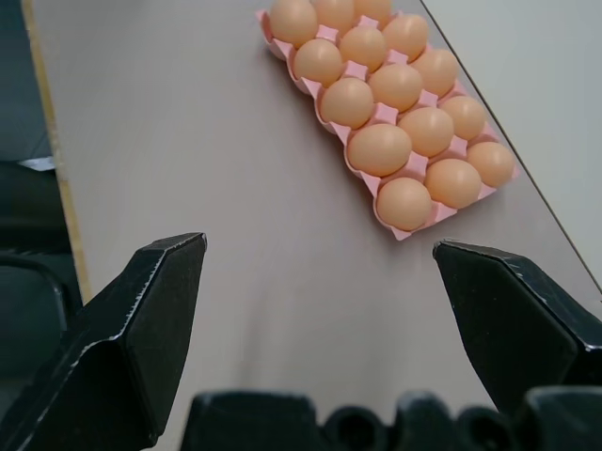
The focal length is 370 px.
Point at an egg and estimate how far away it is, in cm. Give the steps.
Location: (452, 182)
Edges: (426, 174), (479, 191)
Apparent span = √((479 − 426)² + (191 − 174)²) = 56 px
Actual span ≈ 4.0 cm
Depth = focal length × actual span / apparent span = 370 × 4.0 / 56 = 26.4 cm
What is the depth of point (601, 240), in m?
0.327
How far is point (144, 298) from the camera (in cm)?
6.3
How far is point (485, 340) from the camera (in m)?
0.080
